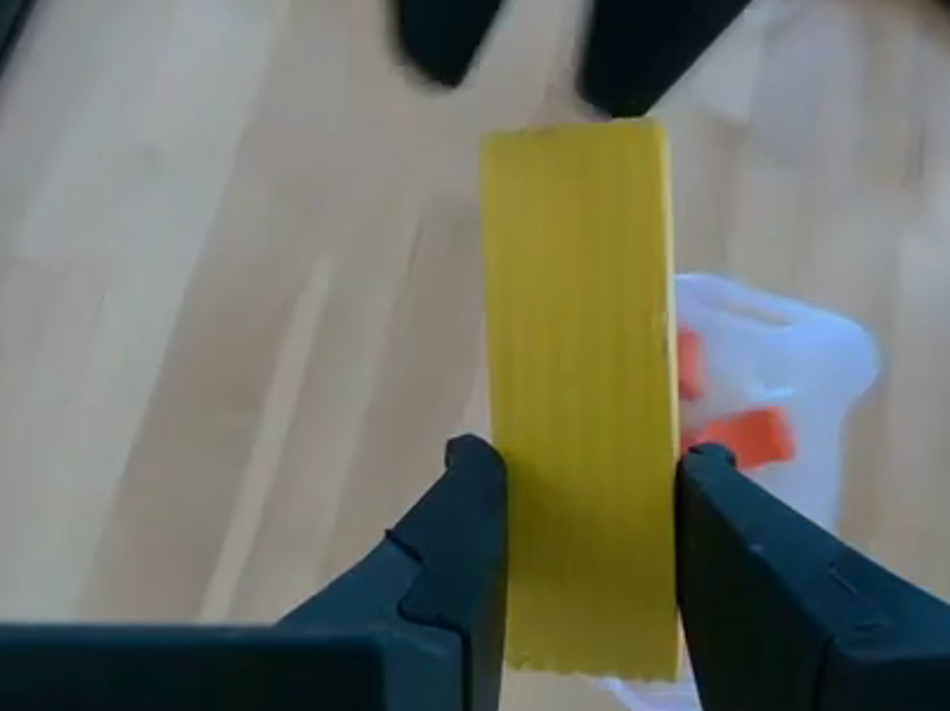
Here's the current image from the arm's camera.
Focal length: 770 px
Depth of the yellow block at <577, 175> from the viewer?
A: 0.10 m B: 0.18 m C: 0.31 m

A

